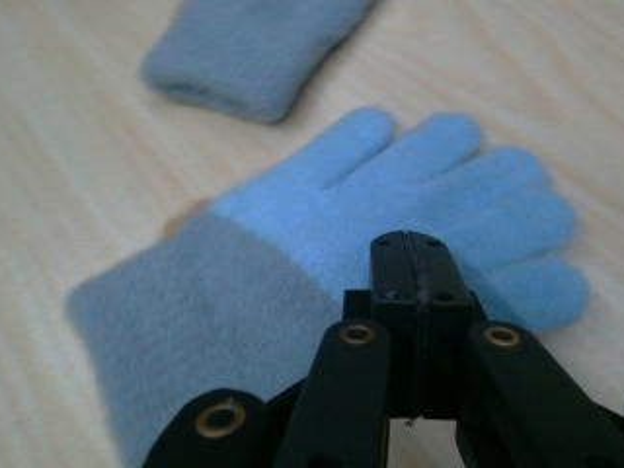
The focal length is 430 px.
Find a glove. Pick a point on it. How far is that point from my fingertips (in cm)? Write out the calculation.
Where the fingertips would meet: at (395, 258), depth ~ 11.2 cm
Glove: at (205, 316), depth ~ 10.1 cm
Forward = object depth - fingertip depth = 10.1 - 11.2 = -1.1 cm
Right of the fingertips ~ -4.6 cm
Down from the fingertips ~ 1.3 cm
Straight-line distance = sqrt(forward**2 + right**2 + down**2) = sqrt((-1.1)**2 + (-4.6)**2 + 1.3**2) = 4.9 cm
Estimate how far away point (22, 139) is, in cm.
15.5
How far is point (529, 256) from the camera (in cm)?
9.9
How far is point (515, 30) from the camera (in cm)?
15.3
